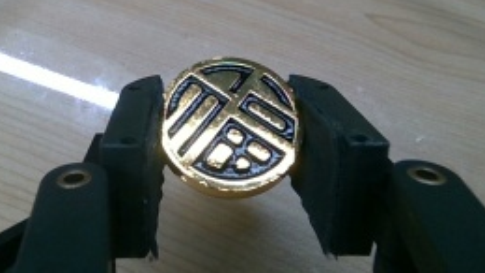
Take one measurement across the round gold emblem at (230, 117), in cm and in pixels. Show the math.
Actual size ≈ 3.1 cm
Endpoints: (230, 58), (230, 197)
Apparent size = 197 - 58 = 139 px
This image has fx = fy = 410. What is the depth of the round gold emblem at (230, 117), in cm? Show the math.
Depth = focal length · actual size / apparent size = 410 · 3.1 / 139 = 9.1 cm
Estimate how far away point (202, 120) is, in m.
0.088
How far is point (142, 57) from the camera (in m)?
0.155
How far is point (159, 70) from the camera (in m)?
0.153
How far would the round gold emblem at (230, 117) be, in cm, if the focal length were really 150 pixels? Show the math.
Depth = focal length · actual size / apparent size = 150 · 3.1 / 139 = 3.3 cm
